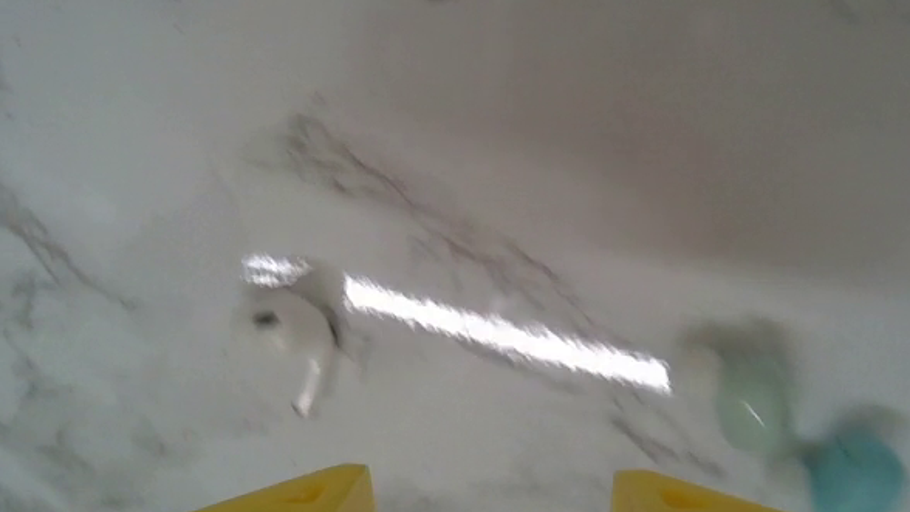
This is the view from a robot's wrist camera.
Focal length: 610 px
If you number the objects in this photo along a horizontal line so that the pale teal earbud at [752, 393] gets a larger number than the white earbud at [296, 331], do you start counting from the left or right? left
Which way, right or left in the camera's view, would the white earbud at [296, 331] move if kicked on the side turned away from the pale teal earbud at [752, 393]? right
